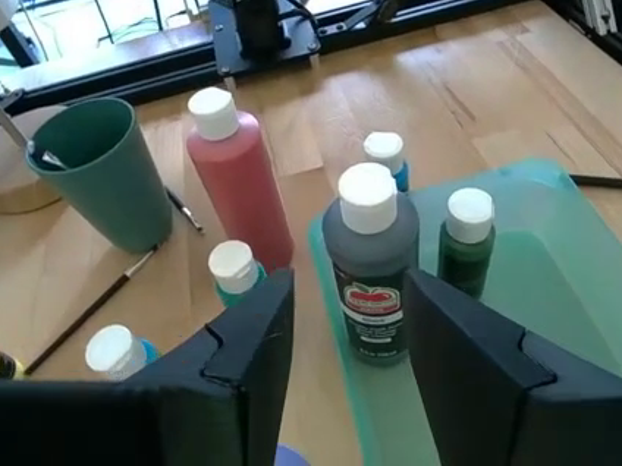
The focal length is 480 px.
If the green bottle at <467, 238> and the dark bottle at <371, 268> swapped places, which way would the green bottle at <467, 238> have to move across the image, left or right?
[a] right
[b] left
b
In pixel coordinates, is x of the green bottle at <467, 238> minus x of the dark bottle at <371, 268> negative or positive?
[a] negative
[b] positive
b
